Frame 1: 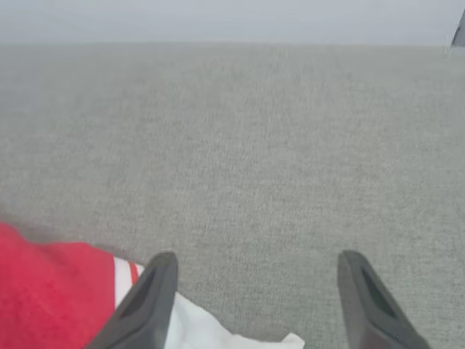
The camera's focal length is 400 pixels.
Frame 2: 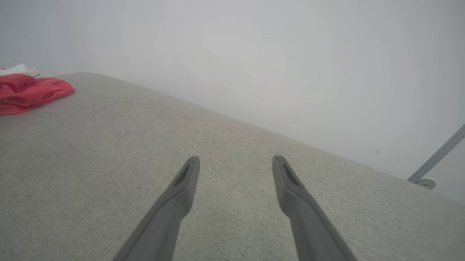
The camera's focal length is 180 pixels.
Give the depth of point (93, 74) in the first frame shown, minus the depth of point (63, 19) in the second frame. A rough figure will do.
-31 cm
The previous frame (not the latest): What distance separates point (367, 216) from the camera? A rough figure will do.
23 cm
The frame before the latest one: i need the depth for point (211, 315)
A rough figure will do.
21 cm
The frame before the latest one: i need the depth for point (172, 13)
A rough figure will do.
53 cm
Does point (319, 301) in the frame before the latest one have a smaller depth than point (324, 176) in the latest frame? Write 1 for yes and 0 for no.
1
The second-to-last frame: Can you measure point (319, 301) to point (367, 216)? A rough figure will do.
6 cm
